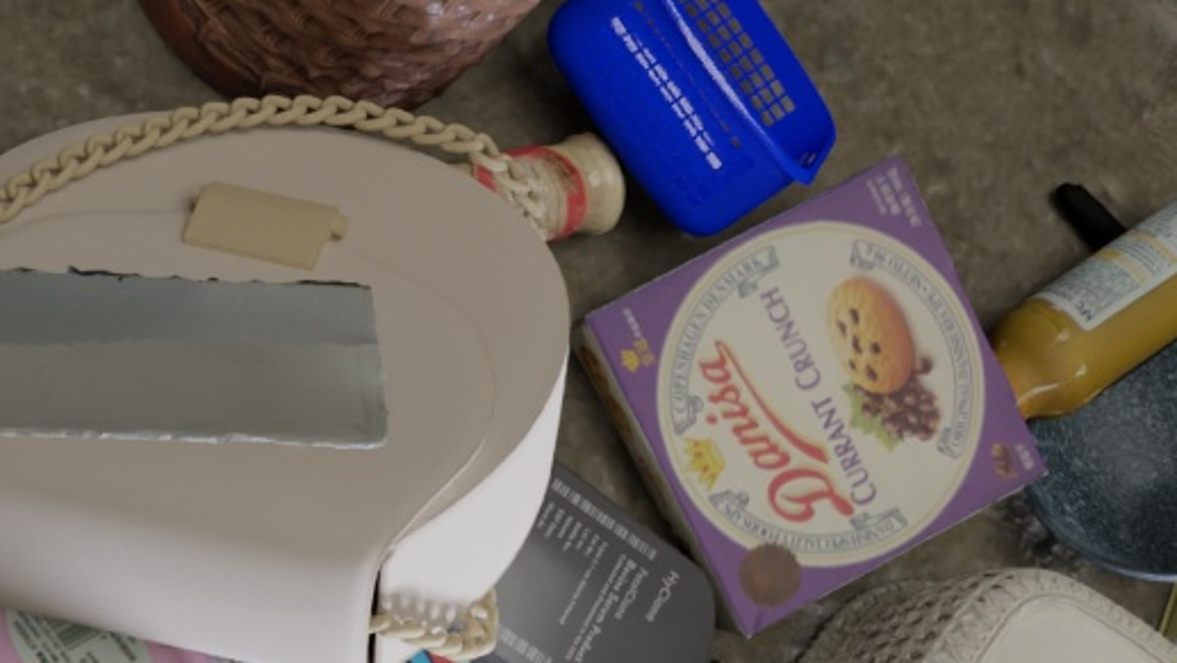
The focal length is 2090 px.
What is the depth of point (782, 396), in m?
0.822
